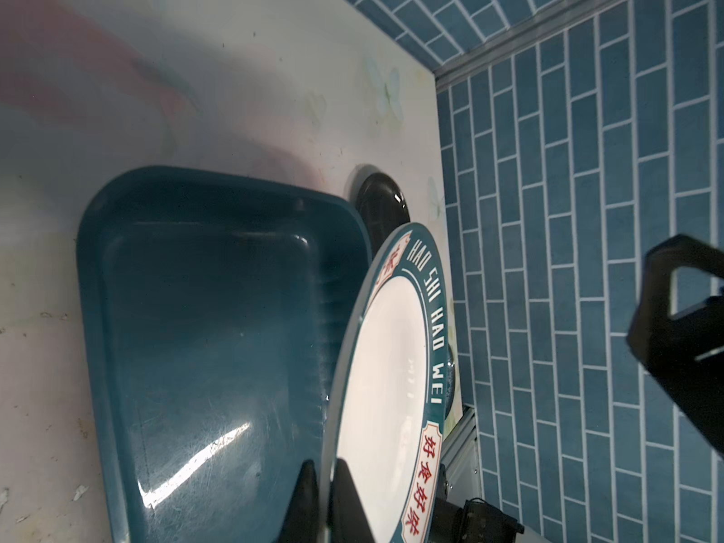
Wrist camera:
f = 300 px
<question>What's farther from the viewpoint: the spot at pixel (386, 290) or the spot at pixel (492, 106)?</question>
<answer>spot at pixel (492, 106)</answer>
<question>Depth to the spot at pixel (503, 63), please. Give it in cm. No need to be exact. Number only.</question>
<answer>69</answer>
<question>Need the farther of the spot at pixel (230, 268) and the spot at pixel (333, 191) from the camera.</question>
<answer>spot at pixel (333, 191)</answer>
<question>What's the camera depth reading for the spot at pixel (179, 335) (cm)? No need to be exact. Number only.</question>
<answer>22</answer>
